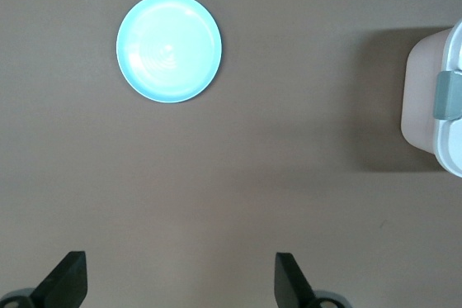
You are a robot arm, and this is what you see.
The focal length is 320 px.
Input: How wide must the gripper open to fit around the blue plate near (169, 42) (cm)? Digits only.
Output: 18.5
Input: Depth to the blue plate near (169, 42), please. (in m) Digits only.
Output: 0.565
